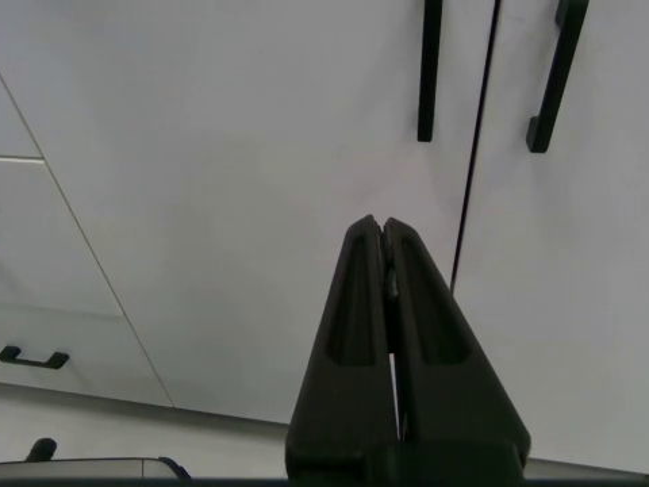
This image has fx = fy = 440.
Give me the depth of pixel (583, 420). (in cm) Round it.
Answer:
50
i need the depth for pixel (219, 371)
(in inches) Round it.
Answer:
23
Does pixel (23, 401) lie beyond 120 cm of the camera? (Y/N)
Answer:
N
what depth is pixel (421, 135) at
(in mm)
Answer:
306
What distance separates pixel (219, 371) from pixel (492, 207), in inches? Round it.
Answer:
16
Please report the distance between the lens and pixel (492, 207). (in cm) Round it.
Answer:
35
